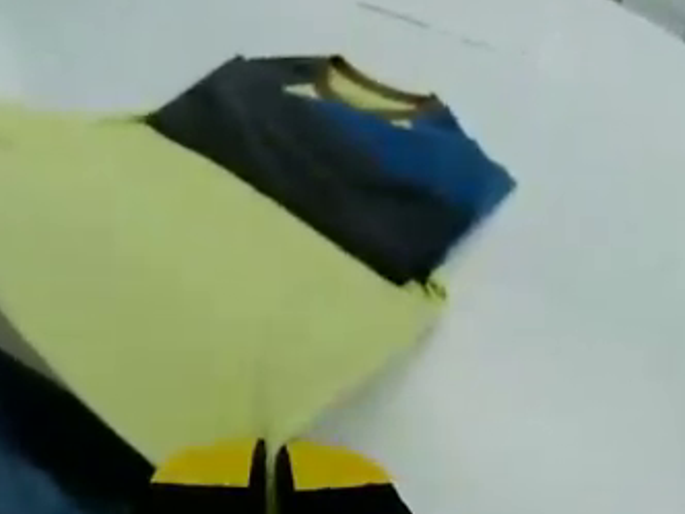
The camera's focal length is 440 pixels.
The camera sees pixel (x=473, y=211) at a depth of 13.7 in.
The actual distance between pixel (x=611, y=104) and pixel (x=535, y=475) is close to 19.0 in.
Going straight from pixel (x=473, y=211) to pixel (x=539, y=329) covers 4.3 in.
